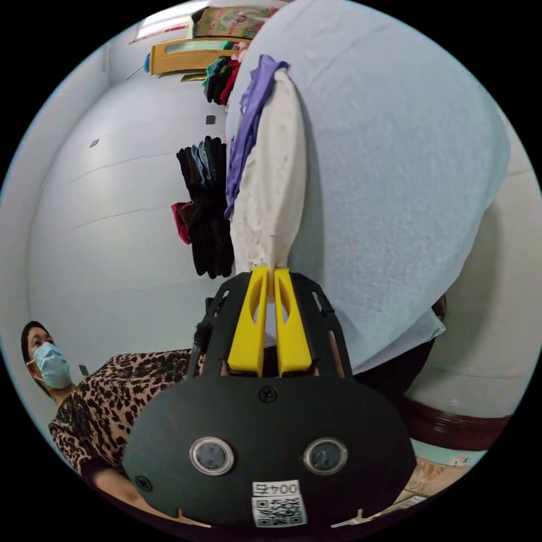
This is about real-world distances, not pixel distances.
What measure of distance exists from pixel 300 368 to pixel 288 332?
0.059 feet

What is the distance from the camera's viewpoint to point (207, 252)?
1.042 meters

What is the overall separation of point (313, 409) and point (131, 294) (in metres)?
1.680

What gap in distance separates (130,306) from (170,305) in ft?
1.361

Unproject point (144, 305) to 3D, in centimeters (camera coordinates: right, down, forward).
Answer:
(-114.3, 27.5, 117.7)

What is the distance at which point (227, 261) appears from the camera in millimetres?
1072

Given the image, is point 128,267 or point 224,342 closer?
point 224,342

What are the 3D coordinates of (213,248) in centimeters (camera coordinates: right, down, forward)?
(-37.5, -18.8, 104.0)

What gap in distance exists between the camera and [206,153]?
866 mm

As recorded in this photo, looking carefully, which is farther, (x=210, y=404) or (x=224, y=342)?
(x=224, y=342)

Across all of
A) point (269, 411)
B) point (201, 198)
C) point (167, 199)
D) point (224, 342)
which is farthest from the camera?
point (167, 199)

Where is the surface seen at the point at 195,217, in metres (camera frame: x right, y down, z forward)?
(-0.494, -0.397, 0.956)

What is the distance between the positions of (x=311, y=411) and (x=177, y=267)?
153.7cm

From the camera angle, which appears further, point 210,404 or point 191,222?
point 191,222

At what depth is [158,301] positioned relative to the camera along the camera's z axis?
123.9cm

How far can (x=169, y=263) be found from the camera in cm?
127.9

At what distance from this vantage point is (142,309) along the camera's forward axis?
45.89 inches

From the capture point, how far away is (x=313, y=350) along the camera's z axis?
0.209ft

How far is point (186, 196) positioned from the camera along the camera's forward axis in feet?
4.241

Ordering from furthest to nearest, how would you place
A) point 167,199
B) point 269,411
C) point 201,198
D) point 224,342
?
point 167,199 > point 201,198 > point 224,342 > point 269,411

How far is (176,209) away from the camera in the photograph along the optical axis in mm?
1007

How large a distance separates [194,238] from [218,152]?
0.648 m
